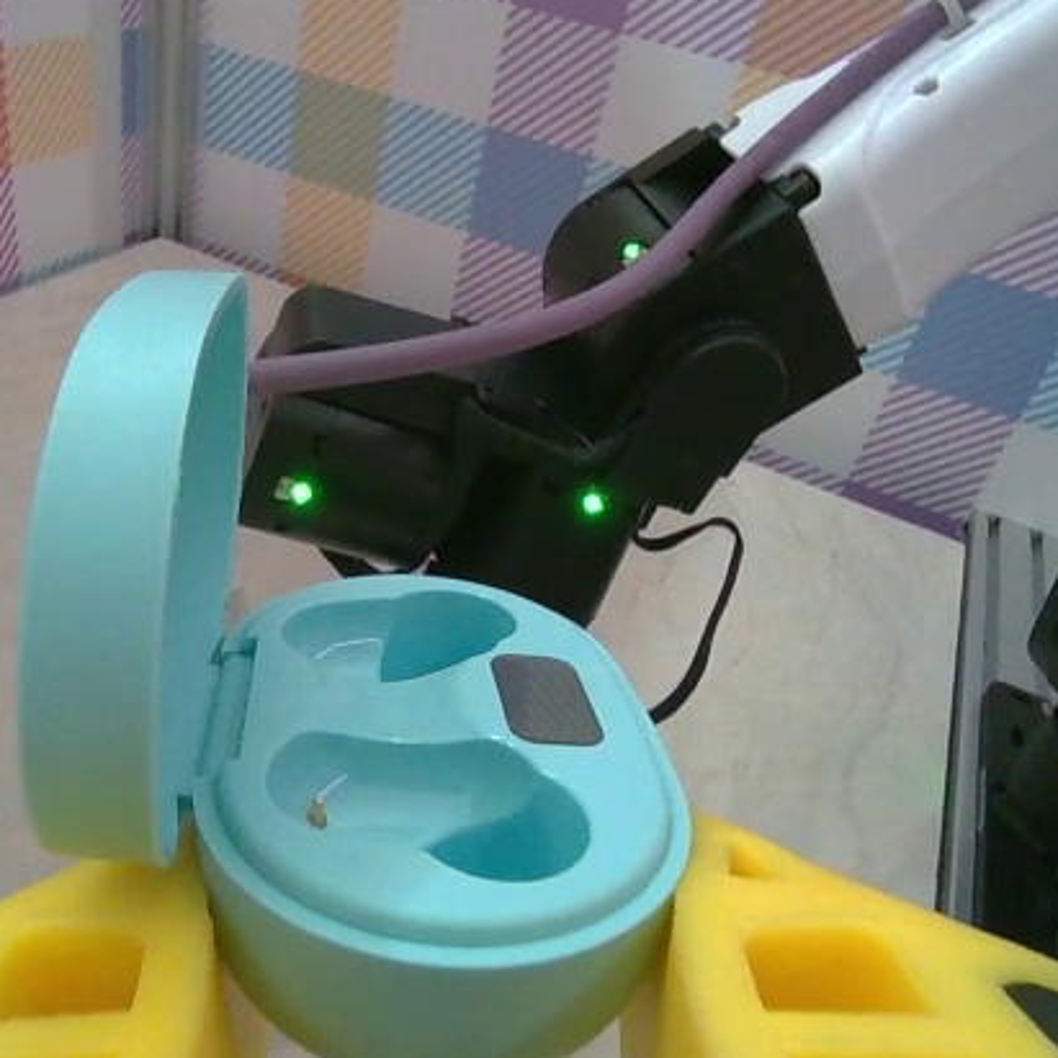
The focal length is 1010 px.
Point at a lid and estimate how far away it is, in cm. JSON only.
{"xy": [132, 534], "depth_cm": 6.5}
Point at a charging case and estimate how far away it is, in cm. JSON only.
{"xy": [426, 781], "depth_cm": 8.5}
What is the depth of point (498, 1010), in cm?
7.0
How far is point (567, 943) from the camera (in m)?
0.069
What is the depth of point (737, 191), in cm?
25.0
